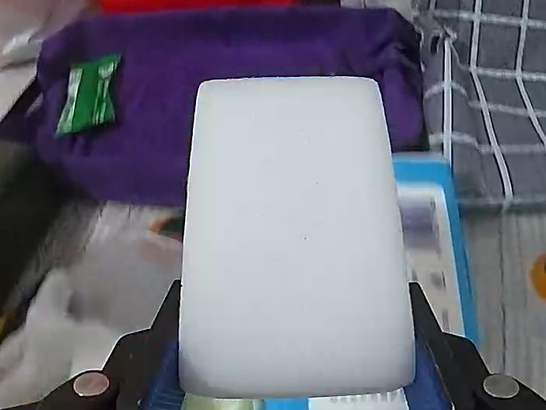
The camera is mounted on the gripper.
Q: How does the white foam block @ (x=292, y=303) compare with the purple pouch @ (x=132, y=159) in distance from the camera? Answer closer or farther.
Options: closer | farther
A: closer
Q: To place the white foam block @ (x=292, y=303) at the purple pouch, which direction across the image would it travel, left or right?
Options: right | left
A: left
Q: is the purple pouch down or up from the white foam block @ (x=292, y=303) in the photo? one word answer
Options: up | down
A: up
